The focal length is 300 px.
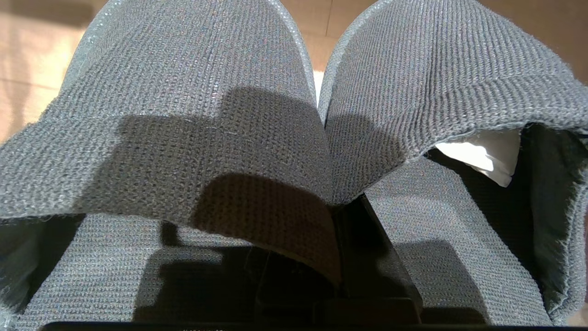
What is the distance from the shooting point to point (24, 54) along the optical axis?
1.777 ft

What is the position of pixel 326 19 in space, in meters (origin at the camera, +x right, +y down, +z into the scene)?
(0.059, -0.275, 0.557)

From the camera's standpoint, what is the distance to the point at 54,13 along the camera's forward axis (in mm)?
544

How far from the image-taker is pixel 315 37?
1.824 ft

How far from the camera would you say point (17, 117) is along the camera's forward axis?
54.1 cm

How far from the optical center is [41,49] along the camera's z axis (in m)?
0.54

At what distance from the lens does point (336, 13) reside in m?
0.56

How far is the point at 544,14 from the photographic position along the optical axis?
565 mm

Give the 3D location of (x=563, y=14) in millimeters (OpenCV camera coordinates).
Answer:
(515, -289, 565)

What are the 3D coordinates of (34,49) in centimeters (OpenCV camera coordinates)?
(-48.1, -21.2, 54.2)

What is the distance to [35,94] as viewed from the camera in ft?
1.78

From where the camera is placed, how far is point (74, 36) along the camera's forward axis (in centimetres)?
54.4
